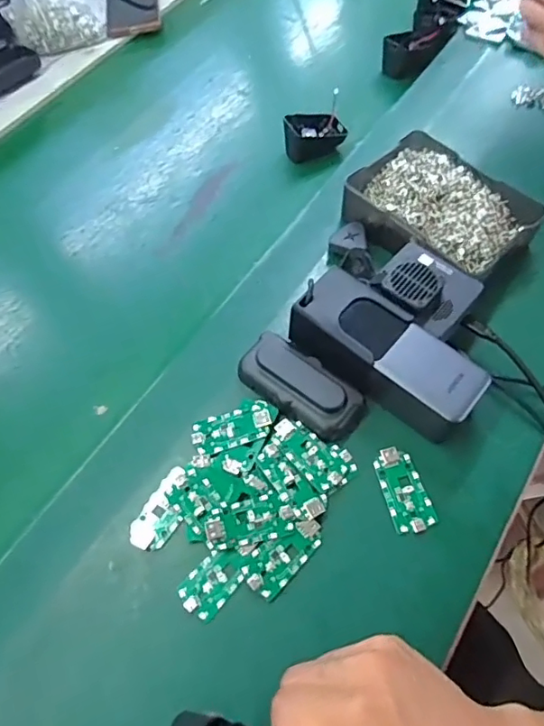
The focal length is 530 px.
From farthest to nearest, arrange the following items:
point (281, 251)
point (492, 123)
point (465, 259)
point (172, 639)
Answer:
point (492, 123), point (281, 251), point (465, 259), point (172, 639)

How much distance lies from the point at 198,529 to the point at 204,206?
34.3 cm

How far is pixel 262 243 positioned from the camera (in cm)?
54.3

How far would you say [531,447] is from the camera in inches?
16.94

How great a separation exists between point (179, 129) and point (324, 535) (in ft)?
1.705

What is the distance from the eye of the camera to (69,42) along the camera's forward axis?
0.743 m

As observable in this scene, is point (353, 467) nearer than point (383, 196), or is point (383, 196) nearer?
point (353, 467)

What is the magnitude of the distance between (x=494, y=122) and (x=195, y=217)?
0.374 metres

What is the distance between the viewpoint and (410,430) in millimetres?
434

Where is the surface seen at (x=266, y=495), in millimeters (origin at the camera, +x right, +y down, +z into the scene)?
(-4, 99, 401)

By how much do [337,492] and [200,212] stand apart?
33.3 centimetres

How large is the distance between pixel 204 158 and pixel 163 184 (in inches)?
2.27

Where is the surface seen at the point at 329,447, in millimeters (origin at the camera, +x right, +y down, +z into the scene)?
(46, 67, 426)

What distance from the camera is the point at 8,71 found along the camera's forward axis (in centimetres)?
71.0

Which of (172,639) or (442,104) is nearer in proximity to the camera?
(172,639)

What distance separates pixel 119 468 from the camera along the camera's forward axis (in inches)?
16.36

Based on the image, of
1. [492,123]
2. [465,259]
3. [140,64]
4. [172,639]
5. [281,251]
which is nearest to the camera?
[172,639]

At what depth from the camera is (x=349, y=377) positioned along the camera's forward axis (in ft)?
1.428

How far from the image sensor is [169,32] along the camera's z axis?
793 millimetres

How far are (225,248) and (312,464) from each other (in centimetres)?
24.9

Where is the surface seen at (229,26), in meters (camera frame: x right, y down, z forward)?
(-0.066, -0.520, 0.824)

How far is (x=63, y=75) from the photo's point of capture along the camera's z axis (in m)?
0.726
